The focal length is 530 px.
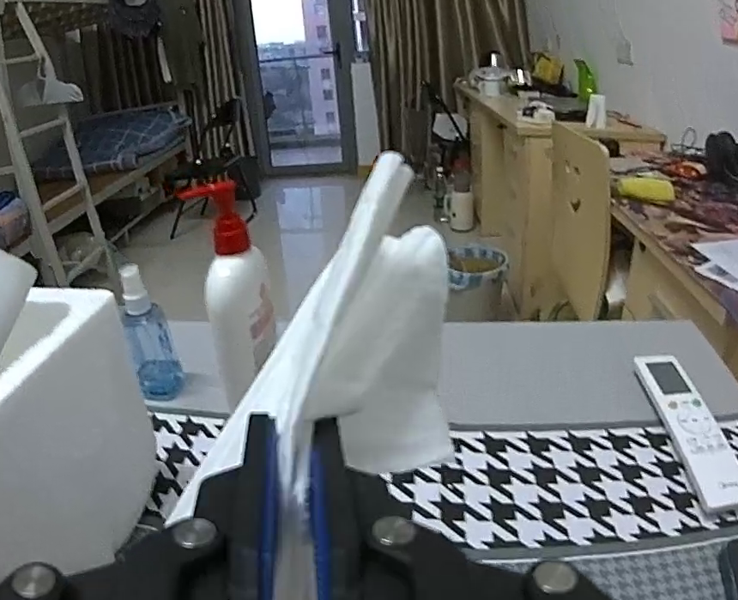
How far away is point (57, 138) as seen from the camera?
302.9 cm

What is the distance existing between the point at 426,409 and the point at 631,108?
7.330 feet

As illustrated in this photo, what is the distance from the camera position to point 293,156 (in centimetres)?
403.4

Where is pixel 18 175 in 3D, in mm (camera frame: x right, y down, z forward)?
(-1310, -479, 1632)

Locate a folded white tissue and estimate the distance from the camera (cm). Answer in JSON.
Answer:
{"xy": [359, 329], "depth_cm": 12.7}

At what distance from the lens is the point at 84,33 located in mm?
3342

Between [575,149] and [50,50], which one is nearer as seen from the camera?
[575,149]

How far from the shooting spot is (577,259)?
1.148m

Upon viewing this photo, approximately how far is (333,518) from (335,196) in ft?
11.630

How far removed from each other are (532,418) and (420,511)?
13.7 cm

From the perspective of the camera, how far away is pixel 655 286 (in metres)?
0.816

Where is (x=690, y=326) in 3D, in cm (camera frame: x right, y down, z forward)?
(37.7, 3.1, 53.1)

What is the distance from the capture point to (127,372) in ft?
1.019

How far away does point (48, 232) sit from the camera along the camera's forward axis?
5.525 feet

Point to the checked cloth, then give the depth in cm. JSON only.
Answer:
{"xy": [548, 483], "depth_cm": 35.9}

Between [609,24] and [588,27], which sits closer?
[609,24]

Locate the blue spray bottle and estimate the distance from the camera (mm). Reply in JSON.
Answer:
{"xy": [149, 346], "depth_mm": 442}

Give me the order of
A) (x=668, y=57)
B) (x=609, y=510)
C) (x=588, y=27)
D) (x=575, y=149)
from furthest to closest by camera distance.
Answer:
(x=588, y=27)
(x=668, y=57)
(x=575, y=149)
(x=609, y=510)

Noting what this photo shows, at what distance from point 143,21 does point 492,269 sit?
2370 millimetres

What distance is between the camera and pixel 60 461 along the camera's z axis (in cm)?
23.9
